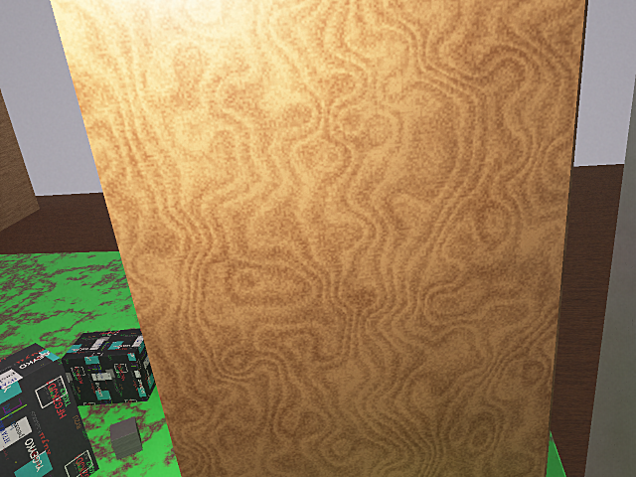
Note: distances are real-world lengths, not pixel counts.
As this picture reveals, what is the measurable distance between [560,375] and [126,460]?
5.947 feet

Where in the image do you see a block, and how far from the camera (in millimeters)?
(125, 437), 626 millimeters

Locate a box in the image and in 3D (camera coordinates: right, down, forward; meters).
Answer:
(109, 368), at (-0.302, 0.188, 0.712)

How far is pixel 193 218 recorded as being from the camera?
0.326 metres

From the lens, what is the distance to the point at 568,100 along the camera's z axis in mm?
316

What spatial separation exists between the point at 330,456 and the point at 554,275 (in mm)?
229

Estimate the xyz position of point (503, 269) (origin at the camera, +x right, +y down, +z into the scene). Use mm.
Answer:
(135, 23, 357)

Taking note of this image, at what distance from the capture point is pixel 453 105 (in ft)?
1.022

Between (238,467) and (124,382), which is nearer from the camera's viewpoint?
(238,467)

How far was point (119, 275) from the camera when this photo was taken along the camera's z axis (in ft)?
3.883

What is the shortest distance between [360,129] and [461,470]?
0.308 metres

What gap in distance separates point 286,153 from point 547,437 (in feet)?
1.075

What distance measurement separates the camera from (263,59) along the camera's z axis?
293 mm

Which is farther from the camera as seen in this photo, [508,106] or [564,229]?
[564,229]

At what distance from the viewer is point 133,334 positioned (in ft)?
2.466

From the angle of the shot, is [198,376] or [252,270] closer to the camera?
[252,270]

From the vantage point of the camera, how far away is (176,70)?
0.292 meters

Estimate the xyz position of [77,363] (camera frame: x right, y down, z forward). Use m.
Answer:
(-0.348, 0.180, 0.710)

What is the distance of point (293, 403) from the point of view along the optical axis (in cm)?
38.6
